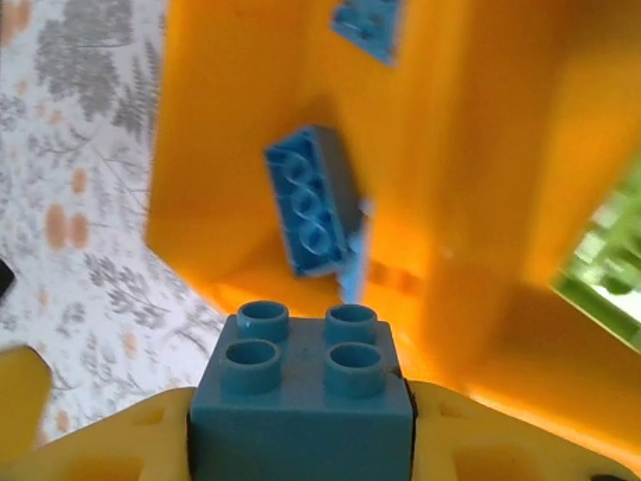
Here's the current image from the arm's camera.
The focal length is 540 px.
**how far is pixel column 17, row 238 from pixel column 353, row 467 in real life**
50.7 cm

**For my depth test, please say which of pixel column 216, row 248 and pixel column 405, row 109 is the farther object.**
pixel column 216, row 248

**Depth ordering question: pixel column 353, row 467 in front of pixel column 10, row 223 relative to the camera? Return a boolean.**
true

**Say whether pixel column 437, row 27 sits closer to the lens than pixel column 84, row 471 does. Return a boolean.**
false

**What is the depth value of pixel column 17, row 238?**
49.5 cm

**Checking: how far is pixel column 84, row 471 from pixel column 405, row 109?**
11.6 cm

